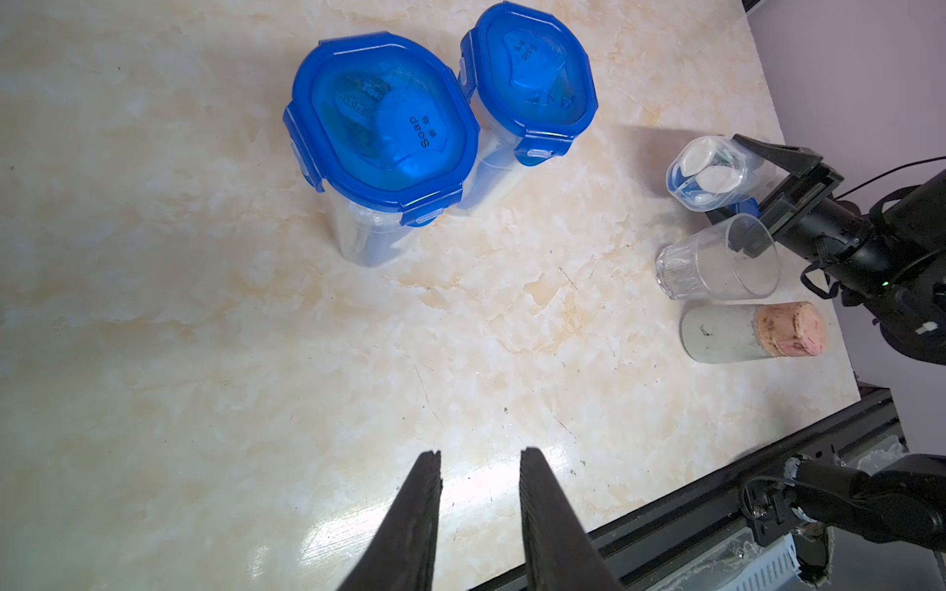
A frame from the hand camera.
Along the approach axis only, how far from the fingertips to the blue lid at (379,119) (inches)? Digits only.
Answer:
4.1
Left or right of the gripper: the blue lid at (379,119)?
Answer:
left
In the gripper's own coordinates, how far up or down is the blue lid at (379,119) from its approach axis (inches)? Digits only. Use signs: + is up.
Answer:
+3.2
